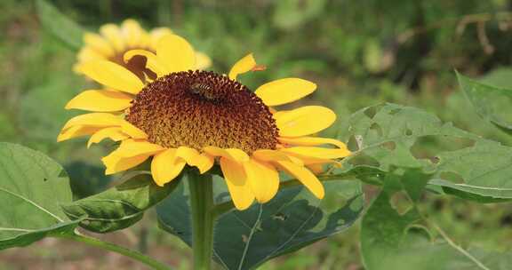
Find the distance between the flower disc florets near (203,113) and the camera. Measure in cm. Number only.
67.7
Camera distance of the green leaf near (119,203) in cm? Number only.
63.7
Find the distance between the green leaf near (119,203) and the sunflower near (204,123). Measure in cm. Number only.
6.5
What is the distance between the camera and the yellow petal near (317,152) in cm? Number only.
65.6
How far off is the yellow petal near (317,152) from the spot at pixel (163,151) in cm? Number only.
7.9
